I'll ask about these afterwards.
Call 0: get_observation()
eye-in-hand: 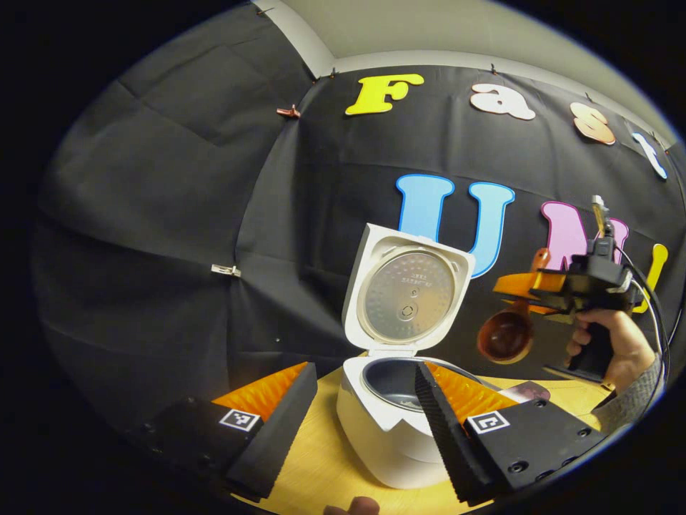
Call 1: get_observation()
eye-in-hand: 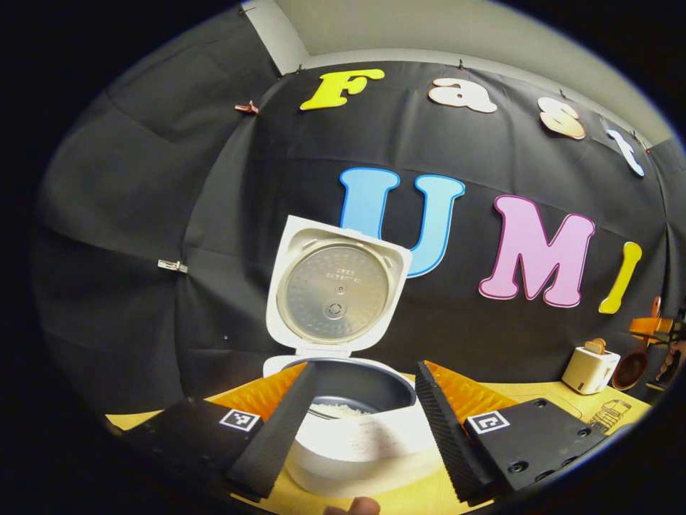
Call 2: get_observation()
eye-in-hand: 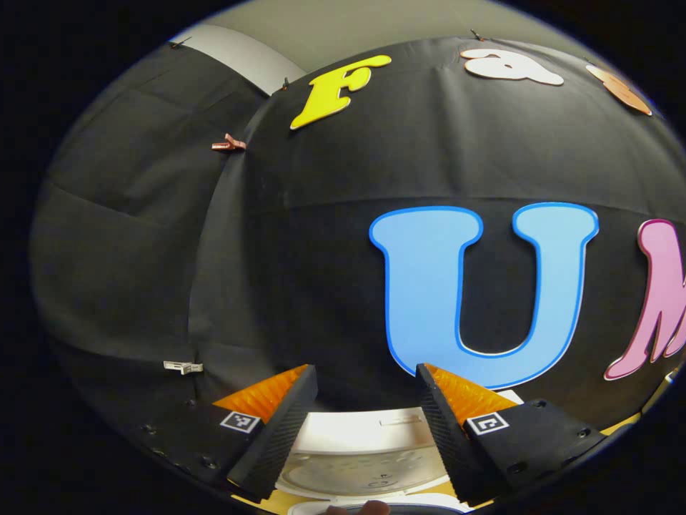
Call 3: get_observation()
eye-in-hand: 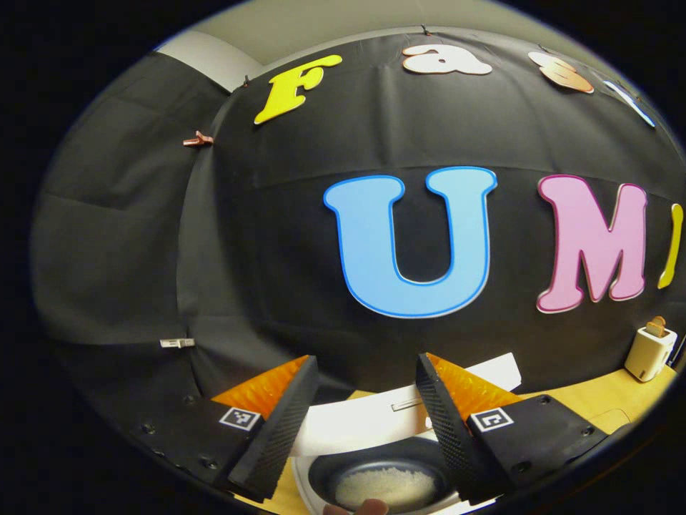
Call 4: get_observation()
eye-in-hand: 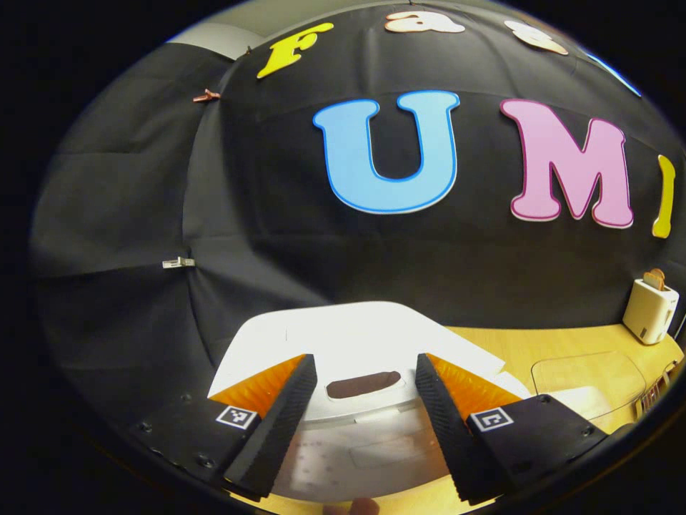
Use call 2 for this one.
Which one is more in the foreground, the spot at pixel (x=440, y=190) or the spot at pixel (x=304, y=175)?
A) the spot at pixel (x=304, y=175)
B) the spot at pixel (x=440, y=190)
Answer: B)
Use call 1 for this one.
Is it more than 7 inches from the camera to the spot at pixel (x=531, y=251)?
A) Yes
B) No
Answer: A)
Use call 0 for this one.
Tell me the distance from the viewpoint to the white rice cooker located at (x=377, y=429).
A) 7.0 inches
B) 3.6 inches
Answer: A)
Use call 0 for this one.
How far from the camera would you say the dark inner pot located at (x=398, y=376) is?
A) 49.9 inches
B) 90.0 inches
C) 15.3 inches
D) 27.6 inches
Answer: C)
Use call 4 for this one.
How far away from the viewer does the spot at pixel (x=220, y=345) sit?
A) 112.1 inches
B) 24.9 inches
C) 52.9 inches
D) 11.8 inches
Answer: B)
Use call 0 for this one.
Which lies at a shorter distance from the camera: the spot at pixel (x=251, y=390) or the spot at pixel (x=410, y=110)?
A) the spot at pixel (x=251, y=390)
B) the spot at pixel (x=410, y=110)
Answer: A)
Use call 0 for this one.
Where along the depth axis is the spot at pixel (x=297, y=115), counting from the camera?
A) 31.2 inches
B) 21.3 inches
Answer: A)
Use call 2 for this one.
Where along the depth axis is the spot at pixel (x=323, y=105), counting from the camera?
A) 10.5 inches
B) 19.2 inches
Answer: B)
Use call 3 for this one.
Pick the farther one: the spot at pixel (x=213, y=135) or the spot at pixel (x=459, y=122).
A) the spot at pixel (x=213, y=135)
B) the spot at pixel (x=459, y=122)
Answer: A)
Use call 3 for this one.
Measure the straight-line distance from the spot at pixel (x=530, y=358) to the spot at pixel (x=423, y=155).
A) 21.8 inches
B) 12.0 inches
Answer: A)
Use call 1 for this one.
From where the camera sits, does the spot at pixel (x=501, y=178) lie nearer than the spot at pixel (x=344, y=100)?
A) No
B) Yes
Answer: B)
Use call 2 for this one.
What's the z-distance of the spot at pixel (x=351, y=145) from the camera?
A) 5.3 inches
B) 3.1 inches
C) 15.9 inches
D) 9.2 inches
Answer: C)
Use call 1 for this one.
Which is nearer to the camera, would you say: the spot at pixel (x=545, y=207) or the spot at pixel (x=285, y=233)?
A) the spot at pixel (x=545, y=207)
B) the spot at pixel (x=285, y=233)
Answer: B)
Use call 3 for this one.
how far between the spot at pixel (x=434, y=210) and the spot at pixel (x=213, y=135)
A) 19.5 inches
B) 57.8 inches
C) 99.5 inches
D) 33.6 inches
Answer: D)
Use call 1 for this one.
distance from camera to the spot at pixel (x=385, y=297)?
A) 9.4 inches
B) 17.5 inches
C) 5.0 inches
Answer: B)
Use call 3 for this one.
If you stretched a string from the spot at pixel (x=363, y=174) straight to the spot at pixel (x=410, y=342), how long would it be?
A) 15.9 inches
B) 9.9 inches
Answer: A)
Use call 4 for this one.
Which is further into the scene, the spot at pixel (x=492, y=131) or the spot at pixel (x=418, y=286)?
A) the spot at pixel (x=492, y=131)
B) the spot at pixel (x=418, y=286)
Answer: B)
